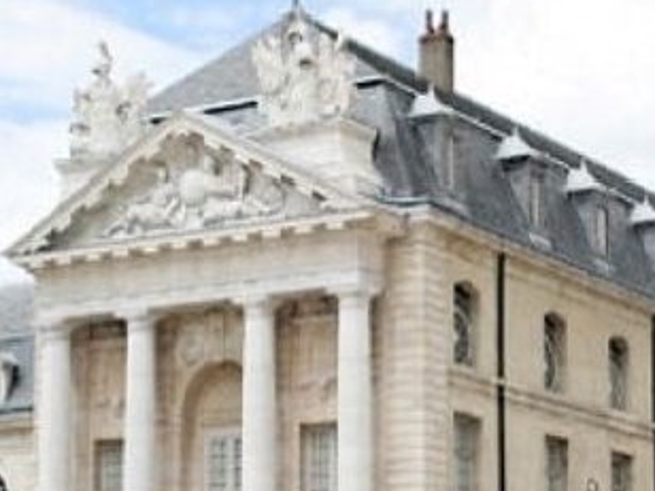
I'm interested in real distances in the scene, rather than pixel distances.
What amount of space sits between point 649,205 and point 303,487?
1506 cm

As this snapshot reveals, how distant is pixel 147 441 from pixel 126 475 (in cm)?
82

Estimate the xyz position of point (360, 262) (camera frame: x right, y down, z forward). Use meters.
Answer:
(0.62, 0.32, 47.60)

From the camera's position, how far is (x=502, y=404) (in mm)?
49940

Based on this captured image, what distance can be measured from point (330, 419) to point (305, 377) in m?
1.14

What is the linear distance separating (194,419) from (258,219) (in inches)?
205

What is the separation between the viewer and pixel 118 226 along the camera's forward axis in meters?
51.2

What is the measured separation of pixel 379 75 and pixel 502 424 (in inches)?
291

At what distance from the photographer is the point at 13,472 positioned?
62.5m

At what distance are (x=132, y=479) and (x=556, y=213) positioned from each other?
36.6 ft

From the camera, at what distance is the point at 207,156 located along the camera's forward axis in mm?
49895

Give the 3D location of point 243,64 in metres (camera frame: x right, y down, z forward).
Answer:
(-1.76, -3.80, 53.14)

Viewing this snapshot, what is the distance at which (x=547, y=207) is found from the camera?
5384cm

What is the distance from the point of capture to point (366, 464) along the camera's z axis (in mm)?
47100

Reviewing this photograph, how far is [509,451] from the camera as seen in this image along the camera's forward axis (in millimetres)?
49836

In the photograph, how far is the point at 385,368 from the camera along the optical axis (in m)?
47.9

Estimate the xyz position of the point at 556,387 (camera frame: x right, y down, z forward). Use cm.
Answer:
(479, 298, 5234)

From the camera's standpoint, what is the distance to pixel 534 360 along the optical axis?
5126 centimetres
